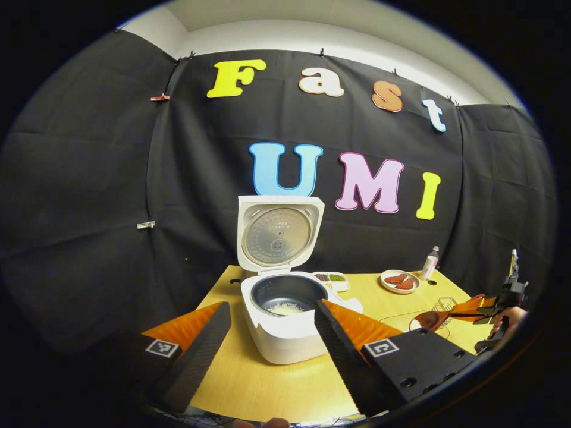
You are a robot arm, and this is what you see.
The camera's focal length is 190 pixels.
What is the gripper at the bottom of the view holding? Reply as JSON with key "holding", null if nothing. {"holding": null}
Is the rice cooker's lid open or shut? Open
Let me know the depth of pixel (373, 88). 72.7 centimetres.
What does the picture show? A gripper faces a white rice cooker on a wooden table, with plates of items nearby and colorful letters spelling "Fast UMI" on a black curtain behind.
